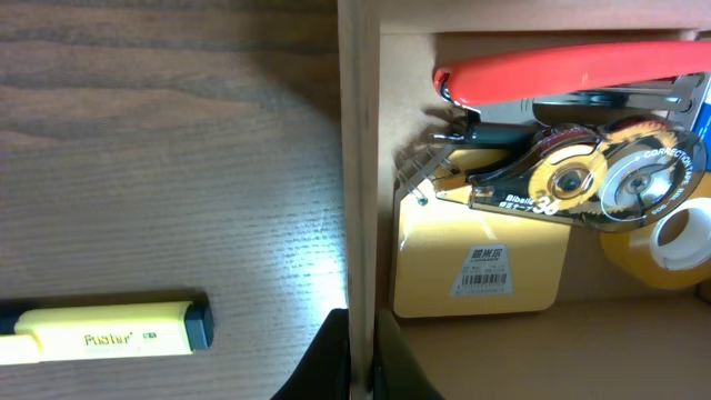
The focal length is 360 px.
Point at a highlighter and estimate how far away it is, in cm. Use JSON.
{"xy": [149, 329], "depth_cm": 16.4}
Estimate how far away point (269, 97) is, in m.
0.145
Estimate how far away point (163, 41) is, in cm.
13.5
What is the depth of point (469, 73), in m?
0.127
